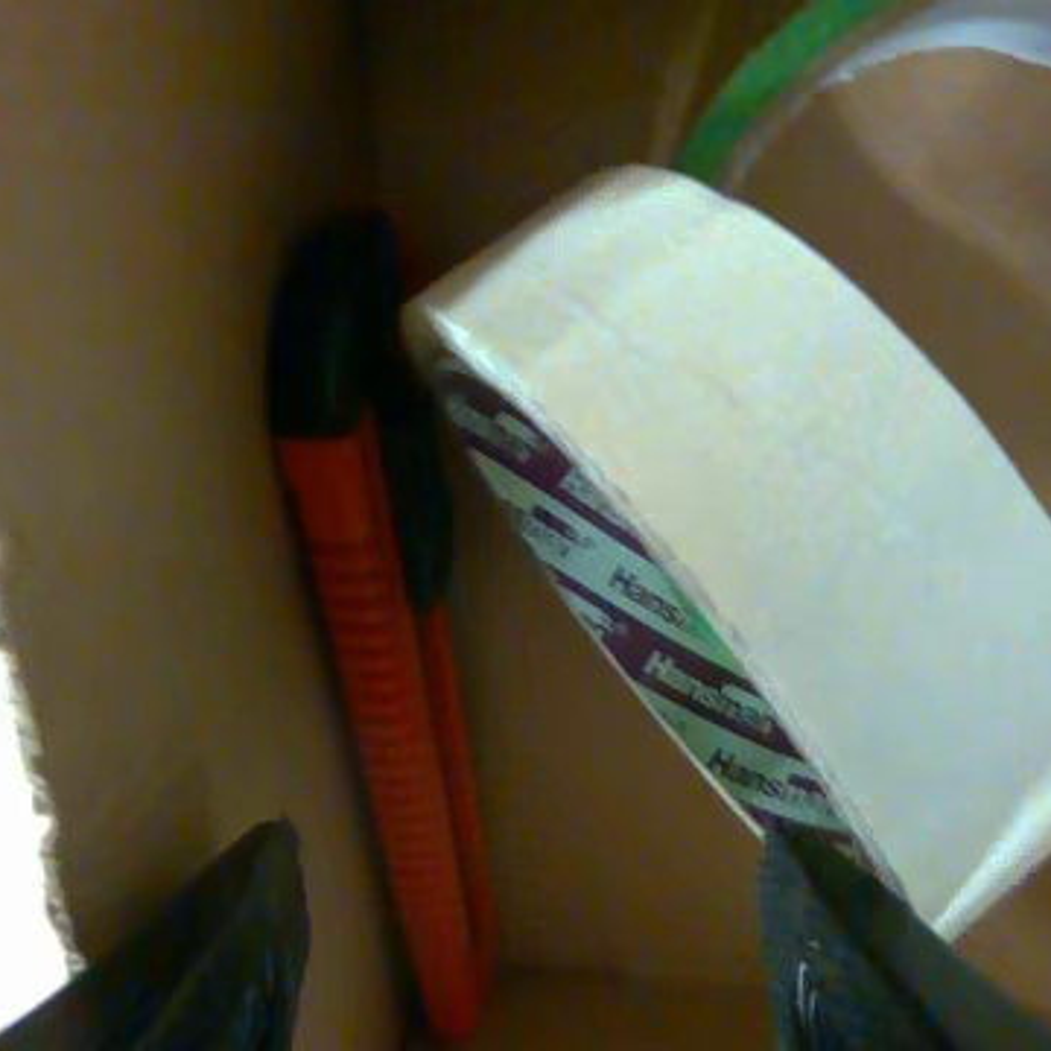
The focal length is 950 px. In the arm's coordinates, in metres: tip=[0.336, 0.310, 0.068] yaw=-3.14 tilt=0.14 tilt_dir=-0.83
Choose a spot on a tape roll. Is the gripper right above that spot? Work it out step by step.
Tape roll: at (918, 602)
Going straight down, the gripper lands at: (579, 585)
Error right in the image ≈ 0.035 m
Error up in the image ≈ 0.028 m
Image right, in the arm's axes = (cos(yaw), sin(yaw)) = (cos(-3.14), sin(-3.14)) = (-1.000, -0.002)
Image up, in the arm's axes = (-sin(yaw), cos(yaw)) = (0.002, -1.000)
Move = error right · image right + error up · image up = 0.035 · (-1.000, -0.002) + 0.028 · (0.002, -1.000) = (-0.035, -0.028) m
Target = tip + move = (0.336, 0.310) + (-0.035, -0.028) = (0.301, 0.282) m
Length of the move = √((-0.035)² + (-0.028)²) = 0.045 m
Lined up (within 0.02 m)? 0.045 ≥ 0.02, so no
